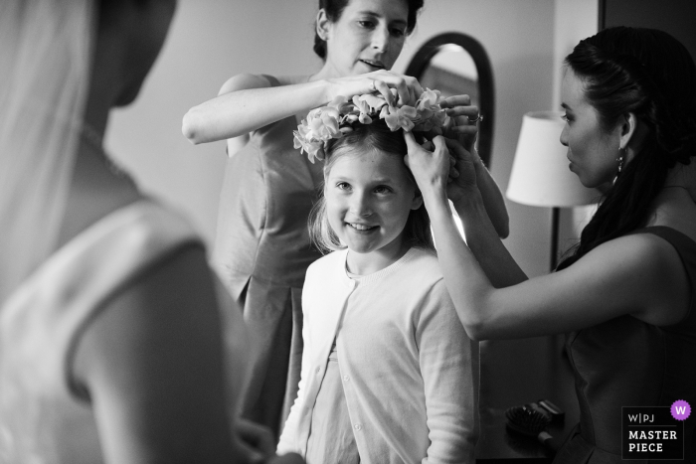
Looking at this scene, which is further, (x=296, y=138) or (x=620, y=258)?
(x=296, y=138)

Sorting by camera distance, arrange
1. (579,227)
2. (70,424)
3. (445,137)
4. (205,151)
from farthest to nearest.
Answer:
1. (579,227)
2. (205,151)
3. (445,137)
4. (70,424)

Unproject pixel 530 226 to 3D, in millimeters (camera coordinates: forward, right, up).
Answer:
(2066, 573, 19)

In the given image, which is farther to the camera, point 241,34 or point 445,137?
point 241,34

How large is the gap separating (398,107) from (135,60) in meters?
0.66

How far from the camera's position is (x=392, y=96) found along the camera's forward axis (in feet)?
3.44

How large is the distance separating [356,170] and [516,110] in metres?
1.08

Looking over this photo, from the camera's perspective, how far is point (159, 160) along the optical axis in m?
1.56

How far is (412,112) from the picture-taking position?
1.05 metres

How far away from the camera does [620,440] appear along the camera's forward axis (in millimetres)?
1038

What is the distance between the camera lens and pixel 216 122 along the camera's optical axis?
123cm

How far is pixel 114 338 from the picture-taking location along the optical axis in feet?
1.20

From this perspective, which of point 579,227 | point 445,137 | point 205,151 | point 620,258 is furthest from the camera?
point 579,227

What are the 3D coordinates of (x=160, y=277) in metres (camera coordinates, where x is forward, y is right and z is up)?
(0.38, -0.11, -0.03)

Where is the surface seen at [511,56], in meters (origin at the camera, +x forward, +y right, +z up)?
(2.01, 0.50, 0.54)

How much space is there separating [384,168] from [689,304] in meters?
0.52

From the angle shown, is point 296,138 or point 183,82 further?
point 183,82

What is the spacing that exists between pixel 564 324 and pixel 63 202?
78 cm

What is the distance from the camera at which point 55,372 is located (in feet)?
1.26

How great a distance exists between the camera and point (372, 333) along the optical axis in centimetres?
110

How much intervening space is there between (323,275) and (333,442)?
0.30 meters

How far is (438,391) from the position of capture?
1.03m

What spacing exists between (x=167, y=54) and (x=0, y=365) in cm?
142
